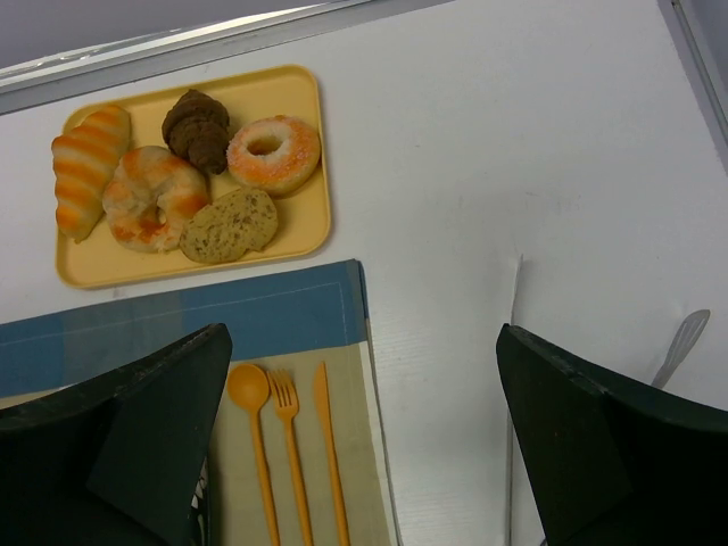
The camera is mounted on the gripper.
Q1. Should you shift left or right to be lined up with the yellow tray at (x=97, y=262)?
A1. The answer is left.

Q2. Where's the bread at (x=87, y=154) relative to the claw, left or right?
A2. Left, as far as I can tell.

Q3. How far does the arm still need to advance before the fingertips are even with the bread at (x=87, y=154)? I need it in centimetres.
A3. 31.3 cm or so.

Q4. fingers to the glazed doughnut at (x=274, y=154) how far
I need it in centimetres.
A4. 33.4 cm away.

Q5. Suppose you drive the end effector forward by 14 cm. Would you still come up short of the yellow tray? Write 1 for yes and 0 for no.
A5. 1

